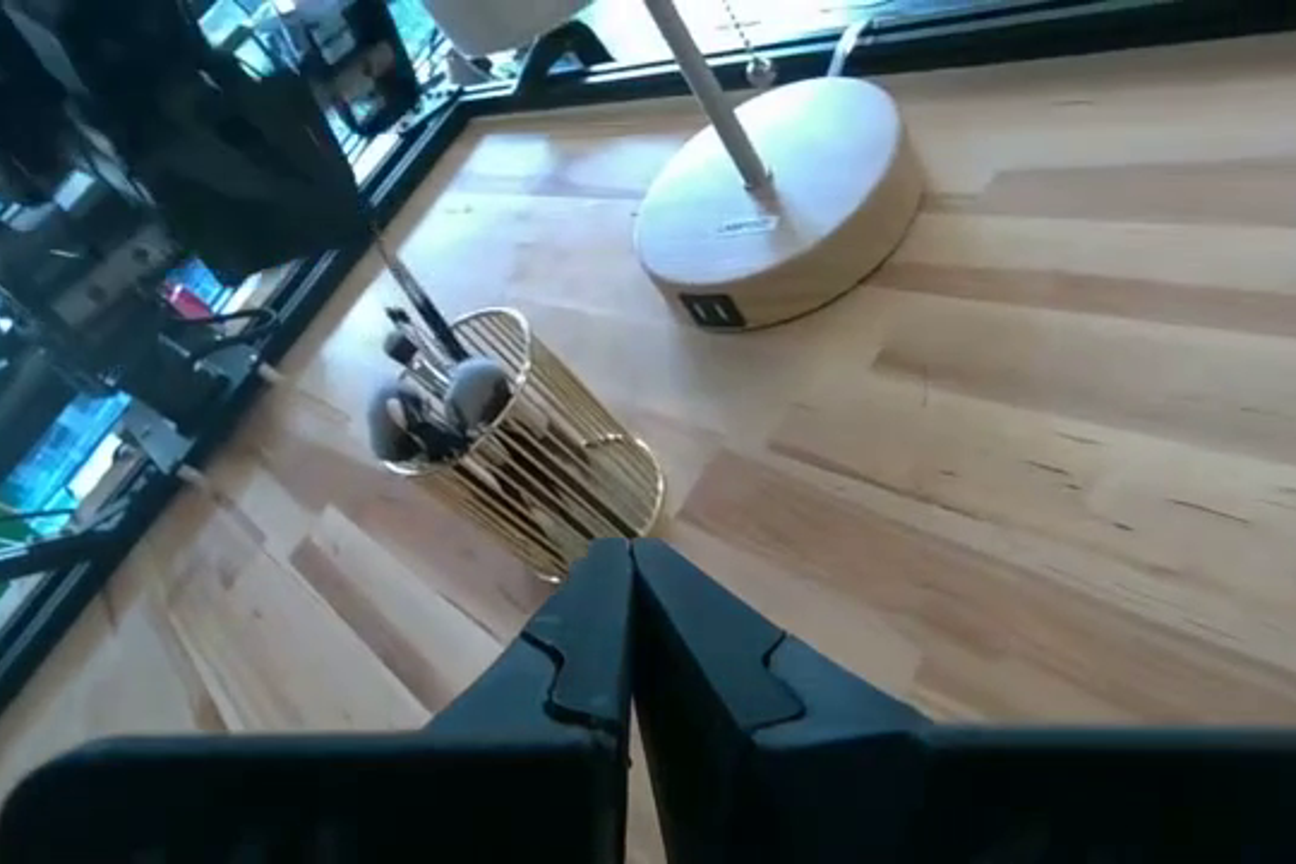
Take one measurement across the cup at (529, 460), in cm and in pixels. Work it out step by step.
Actual size ≈ 7.0 cm
Endpoints: (482, 528), (582, 387)
Size in the image = √((582 - 482)² + (528 - 387)²) = 173 px
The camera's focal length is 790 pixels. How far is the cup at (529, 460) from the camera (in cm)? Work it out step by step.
Distance from the camera = focal length × actual size / size in the image = 790 × 7.0 / 173 = 32.0 cm
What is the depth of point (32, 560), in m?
0.62
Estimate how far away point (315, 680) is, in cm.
42.1
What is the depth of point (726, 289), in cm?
35.7
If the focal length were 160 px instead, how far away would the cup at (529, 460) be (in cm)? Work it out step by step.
Distance from the camera = focal length × actual size / size in the image = 160 × 7.0 / 173 = 6.5 cm
